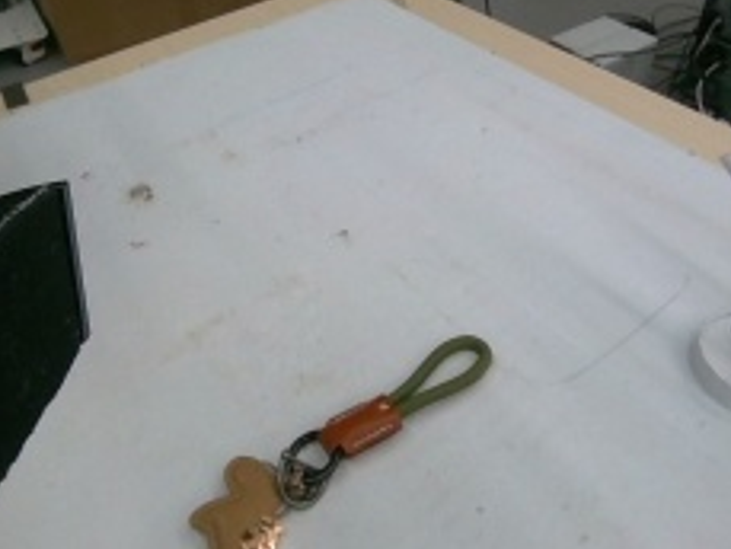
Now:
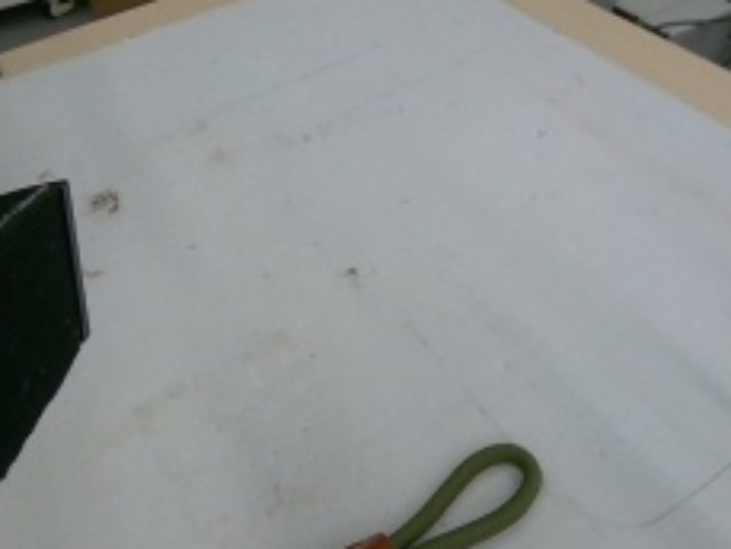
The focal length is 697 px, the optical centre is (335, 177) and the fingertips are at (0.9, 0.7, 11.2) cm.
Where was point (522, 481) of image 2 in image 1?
[478, 358]
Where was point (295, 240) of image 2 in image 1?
[298, 213]
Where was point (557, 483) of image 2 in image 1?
[502, 360]
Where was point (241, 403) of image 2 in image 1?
[268, 325]
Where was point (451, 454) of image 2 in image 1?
[427, 345]
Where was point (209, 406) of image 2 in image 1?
[244, 328]
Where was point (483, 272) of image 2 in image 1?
[444, 229]
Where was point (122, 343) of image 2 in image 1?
[171, 289]
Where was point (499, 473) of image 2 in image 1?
[462, 354]
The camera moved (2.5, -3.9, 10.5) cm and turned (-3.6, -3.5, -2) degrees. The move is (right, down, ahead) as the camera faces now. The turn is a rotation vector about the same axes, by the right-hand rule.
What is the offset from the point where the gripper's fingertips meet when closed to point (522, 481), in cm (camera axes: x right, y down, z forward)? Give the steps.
In image 1: (478, 358)
Lens distortion: small
Corrected for the turn = (478, 358) rotated by (3.6, 3.5, 2) degrees = (515, 320)
Parallax in y = 320 − 481 = -161 px
Pixels from centre = 320 − 177 = 143 px
Depth = (focal length × move down − pixels from centre × move ahead) / parallax = (697 × (-3.9) − 143 × 10.5) / (-161) = (-2718.3 − 1501.5) / (-161) = -4219.8 / (-161) = 26.2 cm
Right of the camera ≈ 7.1 cm
Down from the camera ≈ 11.6 cm
Offset = (right, down, depth) − fingertips = (7.1, 11.6, 26.2) − (0.9, 0.7, 11.2) = (6.2, 10.9, 15.0) cm
Would closing now pinch that exact spot? no
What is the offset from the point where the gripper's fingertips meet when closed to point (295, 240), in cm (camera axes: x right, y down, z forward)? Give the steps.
In image 1: (298, 213)
Lens distortion: small
Corrected for the turn = (298, 213) rotated by (3.6, 3.5, 2) degrees = (340, 169)
Parallax in y = 169 − 240 = -71 px
Pixels from centre = 169 − 177 = -8 px
Depth = (focal length × move down − pixels from centre × move ahead) / parallax = (697 × (-3.9) − (-8) × 10.5) / (-71) = (-2718.3 − (-84)) / (-71) = -2634.3 / (-71) = 37.1 cm
Right of the camera = (x − centre x) × depth / focal length = (295 − 335) × 37.1 / 697 = -2.1 cm
Down from the camera = (y − centre y) × depth / focal length = (240 − 177) × 37.1 / 697 = 3.4 cm
Offset = (right, down, depth) − fingertips = (-2.1, 3.4, 37.1) − (0.9, 0.7, 11.2) = (-3.0, 2.7, 25.9) cm
Would closing now pinch that exact spot? no
